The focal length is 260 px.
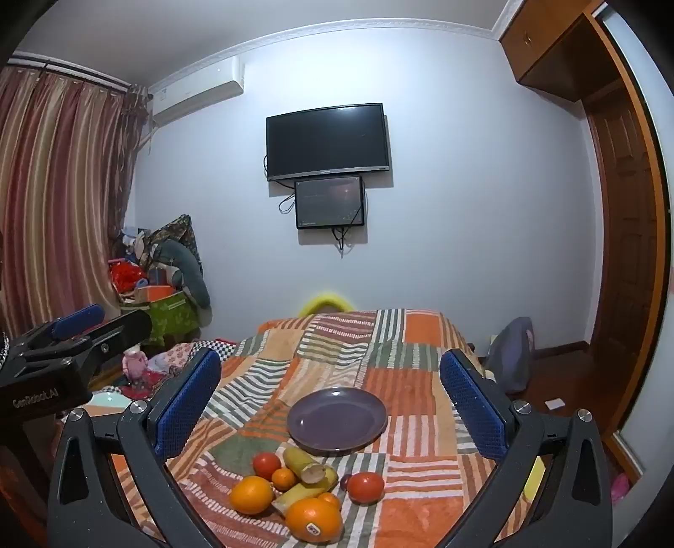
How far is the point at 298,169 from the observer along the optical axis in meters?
1.412

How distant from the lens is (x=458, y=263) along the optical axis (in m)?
1.423

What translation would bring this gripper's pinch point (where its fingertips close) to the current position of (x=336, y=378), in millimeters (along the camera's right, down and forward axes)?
(16, 209, 487)

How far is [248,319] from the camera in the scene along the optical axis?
1731 millimetres

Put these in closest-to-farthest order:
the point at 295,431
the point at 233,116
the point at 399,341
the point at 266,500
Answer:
the point at 266,500 → the point at 295,431 → the point at 399,341 → the point at 233,116

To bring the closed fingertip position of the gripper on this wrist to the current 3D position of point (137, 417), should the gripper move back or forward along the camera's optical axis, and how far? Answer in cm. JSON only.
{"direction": "back", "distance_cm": 7.1}

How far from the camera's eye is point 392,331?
0.793 metres

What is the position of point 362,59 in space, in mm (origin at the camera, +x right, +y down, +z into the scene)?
(219, -1463, 1263)

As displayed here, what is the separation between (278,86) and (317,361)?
172.1 centimetres

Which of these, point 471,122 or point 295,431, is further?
point 471,122

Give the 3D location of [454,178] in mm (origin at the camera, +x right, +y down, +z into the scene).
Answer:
(738, -598, 1334)

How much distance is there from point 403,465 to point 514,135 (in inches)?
73.32

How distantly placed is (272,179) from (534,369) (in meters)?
2.144

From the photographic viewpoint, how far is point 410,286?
1.502m

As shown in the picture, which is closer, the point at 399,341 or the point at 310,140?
the point at 399,341

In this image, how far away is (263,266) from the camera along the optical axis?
164.2 centimetres

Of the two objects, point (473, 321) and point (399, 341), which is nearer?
point (399, 341)

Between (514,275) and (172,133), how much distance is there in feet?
8.927

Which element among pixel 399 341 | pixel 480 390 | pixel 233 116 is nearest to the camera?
pixel 480 390

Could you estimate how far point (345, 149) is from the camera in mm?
1346

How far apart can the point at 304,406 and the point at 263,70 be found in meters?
2.020

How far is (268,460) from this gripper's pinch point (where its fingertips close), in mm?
316

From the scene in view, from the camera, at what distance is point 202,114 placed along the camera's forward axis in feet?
4.975

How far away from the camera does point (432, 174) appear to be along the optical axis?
135.5cm

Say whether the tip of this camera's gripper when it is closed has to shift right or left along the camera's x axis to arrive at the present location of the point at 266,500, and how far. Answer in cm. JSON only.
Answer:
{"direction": "left", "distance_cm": 8.3}

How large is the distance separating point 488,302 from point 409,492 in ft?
4.856

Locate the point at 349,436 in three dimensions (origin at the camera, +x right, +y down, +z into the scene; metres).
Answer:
(0.036, 0.278, 0.402)
